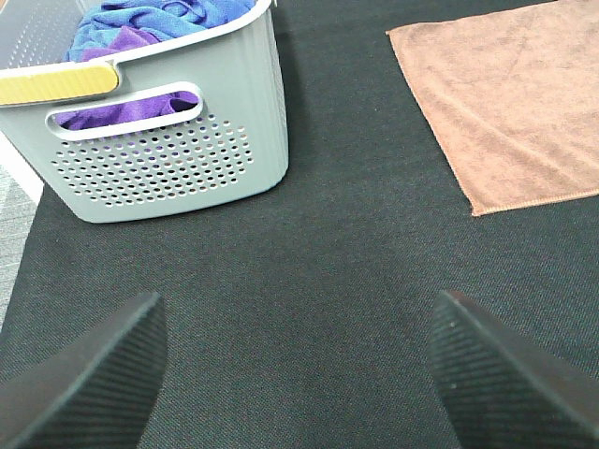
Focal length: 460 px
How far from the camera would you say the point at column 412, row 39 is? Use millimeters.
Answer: Around 621 millimeters.
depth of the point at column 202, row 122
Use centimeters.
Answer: About 38.5 centimeters from the camera.
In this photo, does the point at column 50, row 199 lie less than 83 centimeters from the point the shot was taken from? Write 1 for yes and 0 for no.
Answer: 1
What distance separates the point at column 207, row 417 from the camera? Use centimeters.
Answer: 34.4 centimeters or so.
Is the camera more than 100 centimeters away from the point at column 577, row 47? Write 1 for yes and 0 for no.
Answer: 0
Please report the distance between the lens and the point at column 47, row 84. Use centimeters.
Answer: Roughly 33.2 centimeters.
